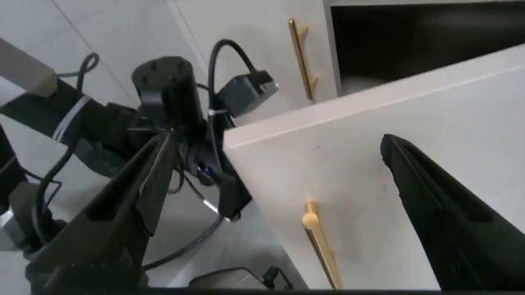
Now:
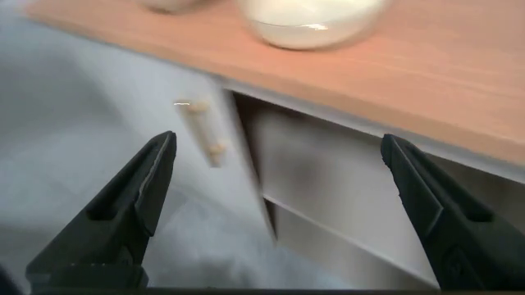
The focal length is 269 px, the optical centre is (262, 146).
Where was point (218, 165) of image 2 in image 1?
[310, 104]
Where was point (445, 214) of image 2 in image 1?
on the gripper
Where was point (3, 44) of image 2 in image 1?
[140, 11]
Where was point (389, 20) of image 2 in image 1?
out of view
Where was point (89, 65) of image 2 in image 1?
[199, 24]
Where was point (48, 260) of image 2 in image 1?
on the gripper
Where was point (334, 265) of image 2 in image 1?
hidden
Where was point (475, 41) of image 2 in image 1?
out of view
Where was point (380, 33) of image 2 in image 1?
out of view
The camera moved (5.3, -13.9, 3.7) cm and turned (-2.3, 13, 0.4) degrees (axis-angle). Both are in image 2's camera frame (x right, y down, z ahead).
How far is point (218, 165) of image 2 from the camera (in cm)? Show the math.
Match in image 1: (310, 104)
Lens distortion: small
Corrected for the turn = (310, 104) rotated by (2.3, -13, -0.4) degrees = (248, 93)
Disparity in y = 93 - 165 = -72 px
Pixels from centre = 93 - 146 = -53 px
Depth = (focal length · move down - pixels from centre · move ahead) / disparity = (269 · (-13.9) - (-53) · 3.7) / (-72) = (-3739.1 - (-196.1)) / (-72) = -3543 / (-72) = 49.2 cm
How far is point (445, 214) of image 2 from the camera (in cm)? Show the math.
Match in image 1: it moves with the camera, so can't triangulate
Estimated depth ≈ 8.0 cm
